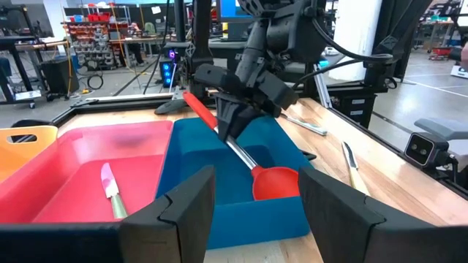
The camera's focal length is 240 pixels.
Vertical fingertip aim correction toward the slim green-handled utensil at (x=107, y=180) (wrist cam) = down
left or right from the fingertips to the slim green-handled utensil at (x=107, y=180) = left
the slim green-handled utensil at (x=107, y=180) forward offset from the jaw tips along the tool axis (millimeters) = 252
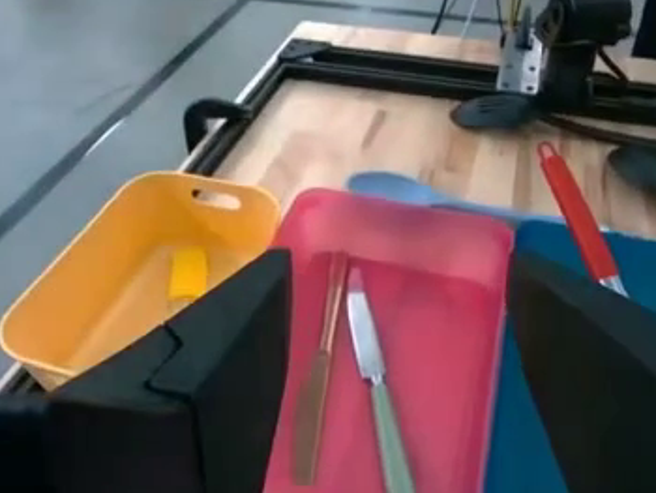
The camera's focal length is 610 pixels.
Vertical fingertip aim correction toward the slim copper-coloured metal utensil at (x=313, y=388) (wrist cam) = down
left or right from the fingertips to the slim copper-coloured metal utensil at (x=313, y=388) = left
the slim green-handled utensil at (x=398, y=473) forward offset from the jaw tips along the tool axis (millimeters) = 208
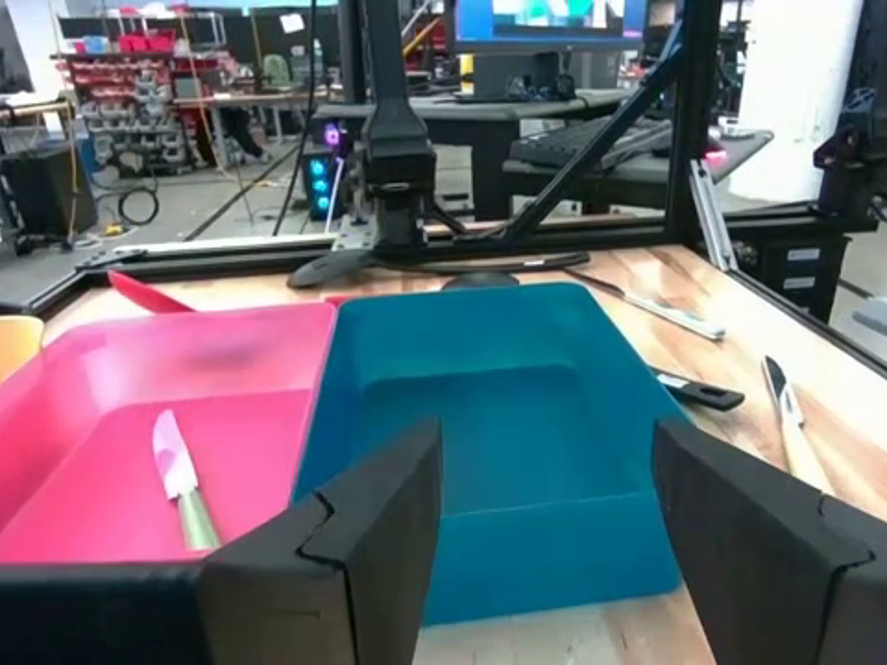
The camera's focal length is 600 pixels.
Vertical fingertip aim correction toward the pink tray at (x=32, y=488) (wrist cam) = down
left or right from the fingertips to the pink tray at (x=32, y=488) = left
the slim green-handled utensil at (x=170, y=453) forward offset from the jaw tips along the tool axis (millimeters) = 255
